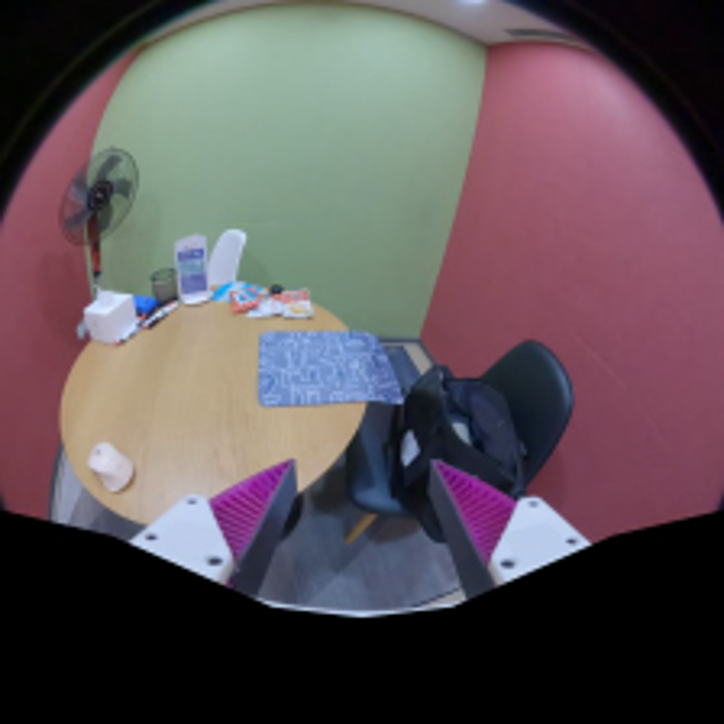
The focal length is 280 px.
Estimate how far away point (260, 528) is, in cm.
8.9
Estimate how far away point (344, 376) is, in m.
0.594
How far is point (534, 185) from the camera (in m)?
0.951
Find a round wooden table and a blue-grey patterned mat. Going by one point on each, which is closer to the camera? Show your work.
Round wooden table: pixel (179, 405), depth ≈ 44.2 cm
Blue-grey patterned mat: pixel (331, 370), depth ≈ 60.3 cm
Depths: 44.2 < 60.3
Closer to the camera: round wooden table
